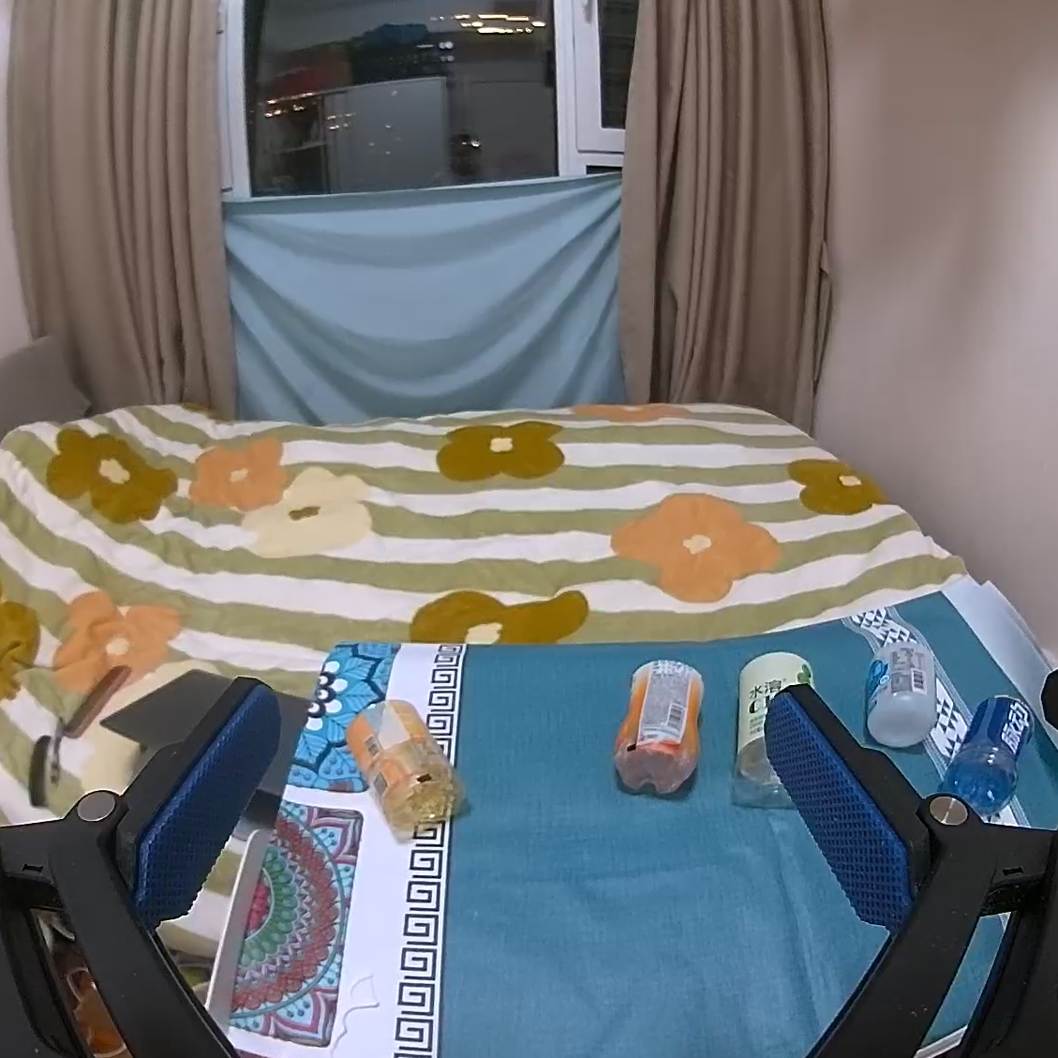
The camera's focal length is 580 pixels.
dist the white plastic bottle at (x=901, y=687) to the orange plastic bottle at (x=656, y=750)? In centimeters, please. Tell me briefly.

About 21 cm.

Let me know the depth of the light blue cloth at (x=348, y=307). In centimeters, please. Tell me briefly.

Its depth is about 145 cm.

